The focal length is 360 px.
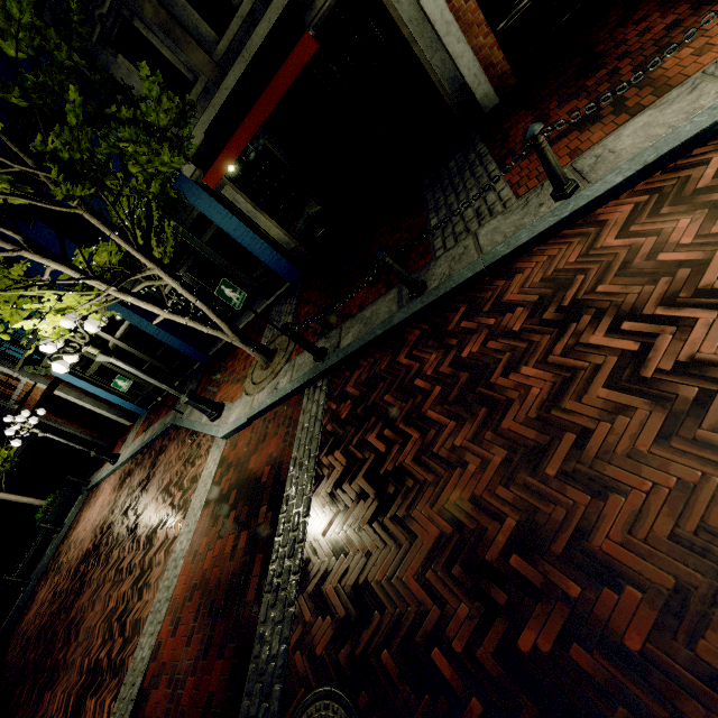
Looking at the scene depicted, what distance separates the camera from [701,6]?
412 centimetres

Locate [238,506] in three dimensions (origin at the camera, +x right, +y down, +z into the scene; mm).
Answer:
(-1879, 2299, 5594)

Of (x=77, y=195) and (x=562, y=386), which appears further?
(x=77, y=195)

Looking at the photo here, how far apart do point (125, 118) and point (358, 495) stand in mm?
6044

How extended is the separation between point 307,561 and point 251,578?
1.03 metres

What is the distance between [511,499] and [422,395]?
1.53m

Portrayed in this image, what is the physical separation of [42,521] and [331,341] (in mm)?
16050

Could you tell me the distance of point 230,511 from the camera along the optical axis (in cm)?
570

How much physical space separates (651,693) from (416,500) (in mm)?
1839

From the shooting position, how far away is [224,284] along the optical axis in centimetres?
498

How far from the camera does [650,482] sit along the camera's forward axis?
7.23 feet

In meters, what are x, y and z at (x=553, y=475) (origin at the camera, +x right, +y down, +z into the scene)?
(1.42, 0.85, 2.62)

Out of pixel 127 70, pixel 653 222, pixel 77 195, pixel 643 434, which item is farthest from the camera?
pixel 127 70

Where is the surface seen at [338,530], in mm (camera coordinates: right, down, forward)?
(-222, 1829, 3838)

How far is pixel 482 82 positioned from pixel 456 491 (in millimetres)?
7191

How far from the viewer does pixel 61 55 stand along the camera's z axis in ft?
13.7

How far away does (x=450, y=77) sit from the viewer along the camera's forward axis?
6750 mm

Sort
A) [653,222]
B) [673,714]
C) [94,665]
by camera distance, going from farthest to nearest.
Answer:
[94,665] > [653,222] > [673,714]

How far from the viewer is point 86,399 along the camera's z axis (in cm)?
1534

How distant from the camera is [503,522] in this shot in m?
2.69

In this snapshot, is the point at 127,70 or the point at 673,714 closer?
the point at 673,714

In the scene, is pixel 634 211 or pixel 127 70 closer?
pixel 634 211

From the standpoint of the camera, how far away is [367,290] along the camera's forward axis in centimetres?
628
